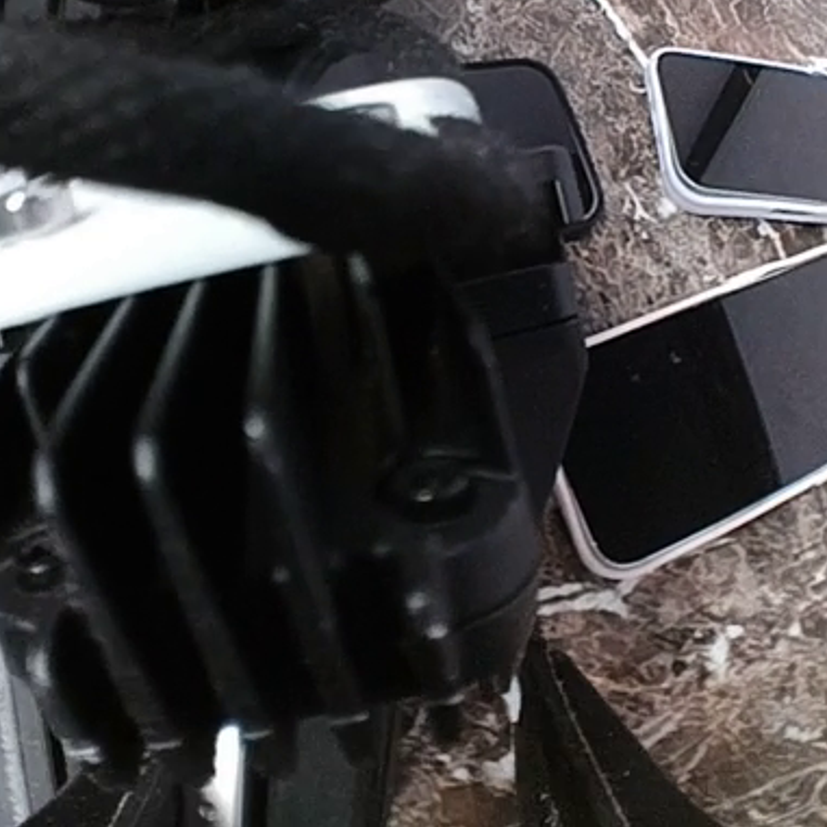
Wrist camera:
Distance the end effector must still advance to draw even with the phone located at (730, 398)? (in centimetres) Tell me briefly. Around 13.0 centimetres to go.
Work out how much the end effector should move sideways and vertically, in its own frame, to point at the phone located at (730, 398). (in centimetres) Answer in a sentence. Move 12.0 centimetres to the right and 3.6 centimetres down.
